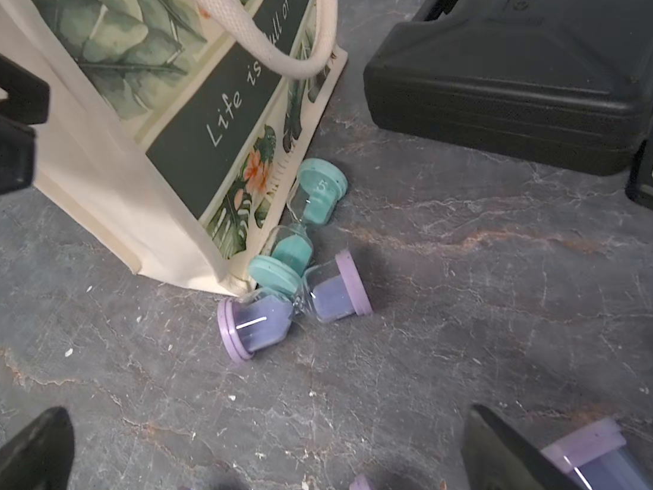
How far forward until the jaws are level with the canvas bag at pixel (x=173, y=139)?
172 mm
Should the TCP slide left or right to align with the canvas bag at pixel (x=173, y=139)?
left
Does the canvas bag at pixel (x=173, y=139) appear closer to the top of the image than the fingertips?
yes
